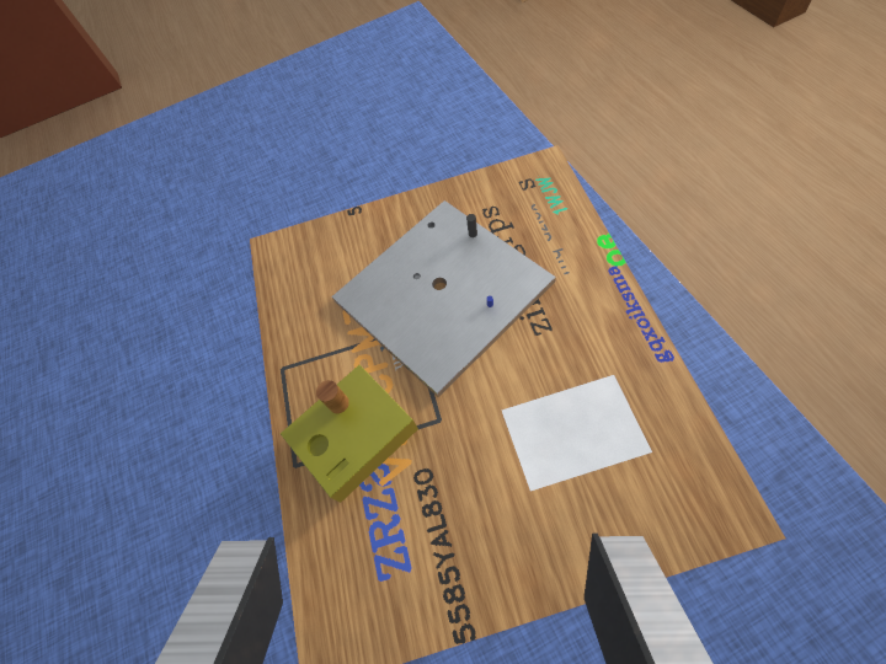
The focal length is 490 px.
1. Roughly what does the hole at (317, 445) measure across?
Roughly 1.6 centimetres
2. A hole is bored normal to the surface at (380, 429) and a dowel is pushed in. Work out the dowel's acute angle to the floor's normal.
Roughly 0°
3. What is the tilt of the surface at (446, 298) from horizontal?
Roughly 0°
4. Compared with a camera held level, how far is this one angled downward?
Roughly 62°
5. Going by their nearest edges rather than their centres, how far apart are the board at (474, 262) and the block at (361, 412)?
Roughly 2.6 centimetres
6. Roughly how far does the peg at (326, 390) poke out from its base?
Roughly 2.7 centimetres
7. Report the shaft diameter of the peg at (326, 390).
Roughly 1.5 centimetres
